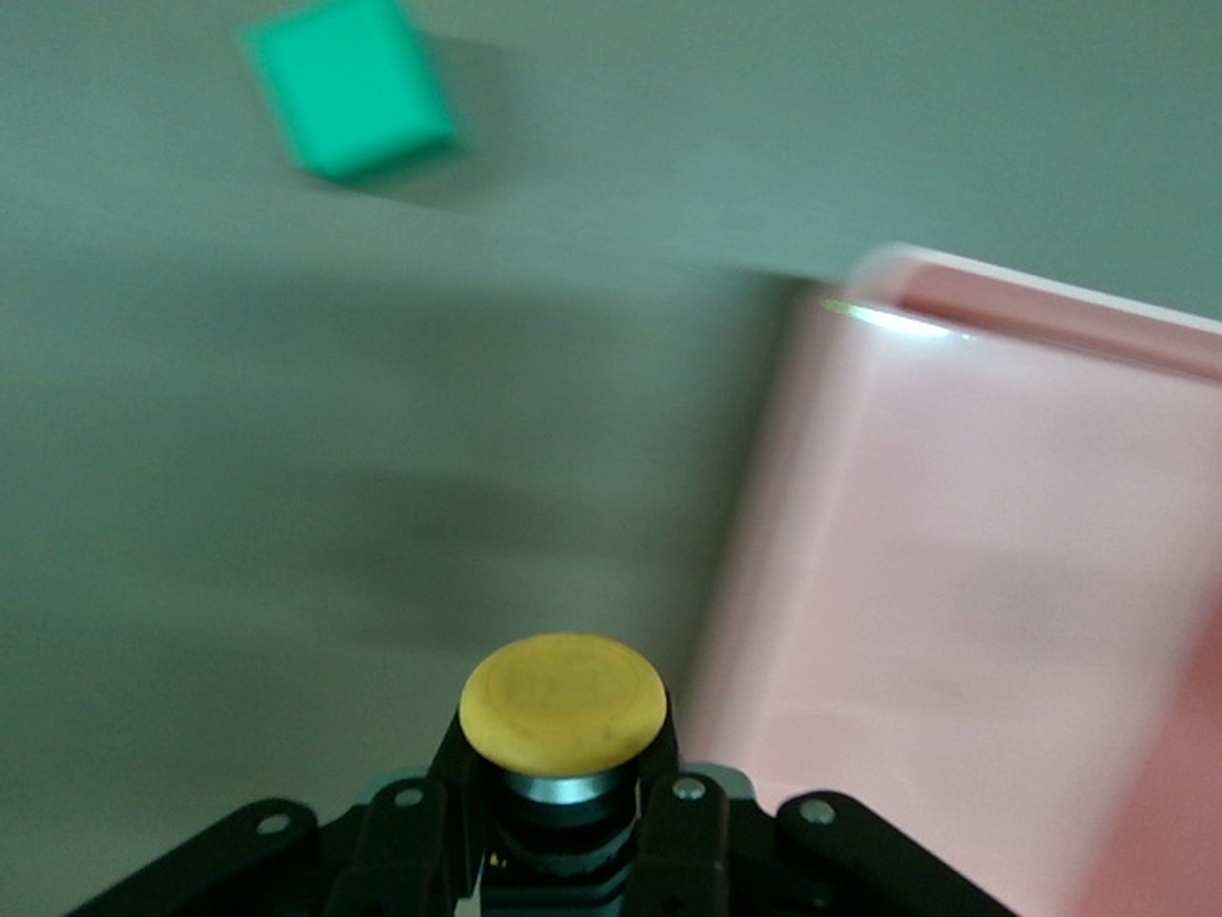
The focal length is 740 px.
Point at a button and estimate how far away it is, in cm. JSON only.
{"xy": [564, 709], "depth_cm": 13.0}
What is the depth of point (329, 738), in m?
0.371
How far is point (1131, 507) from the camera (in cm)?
33.8
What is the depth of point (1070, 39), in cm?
29.6
